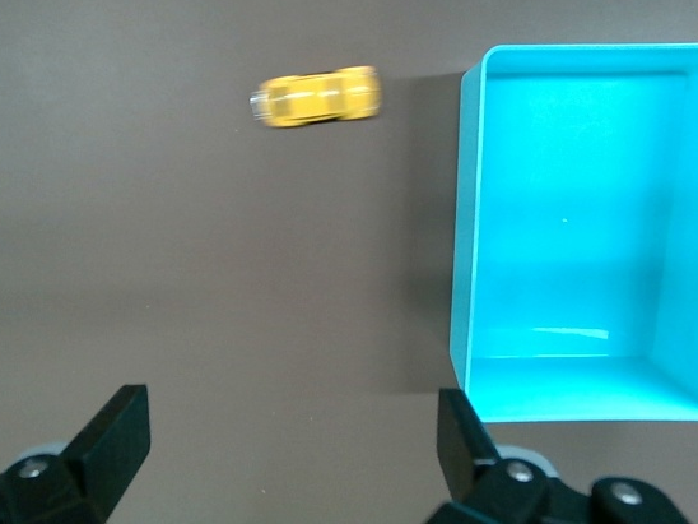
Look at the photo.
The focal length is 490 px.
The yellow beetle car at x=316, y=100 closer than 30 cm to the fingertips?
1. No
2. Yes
1
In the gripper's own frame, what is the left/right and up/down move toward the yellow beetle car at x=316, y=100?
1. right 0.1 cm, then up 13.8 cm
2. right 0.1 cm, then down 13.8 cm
1
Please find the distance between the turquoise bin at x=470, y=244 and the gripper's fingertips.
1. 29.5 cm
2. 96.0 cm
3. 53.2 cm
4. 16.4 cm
1
